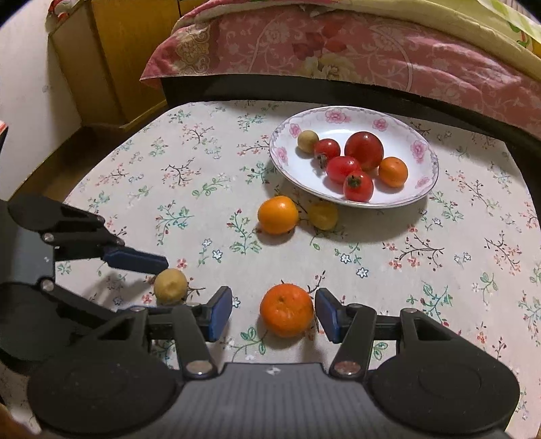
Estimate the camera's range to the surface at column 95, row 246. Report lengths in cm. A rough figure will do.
15 cm
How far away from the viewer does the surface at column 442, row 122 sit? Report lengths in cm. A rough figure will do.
27 cm
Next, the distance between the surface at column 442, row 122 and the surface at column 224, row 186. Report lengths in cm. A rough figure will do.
31 cm
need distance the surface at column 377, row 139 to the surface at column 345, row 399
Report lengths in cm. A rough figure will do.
25 cm
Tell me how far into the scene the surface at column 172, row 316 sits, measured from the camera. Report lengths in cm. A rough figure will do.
9 cm
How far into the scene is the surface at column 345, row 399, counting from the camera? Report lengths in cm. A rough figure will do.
4 cm
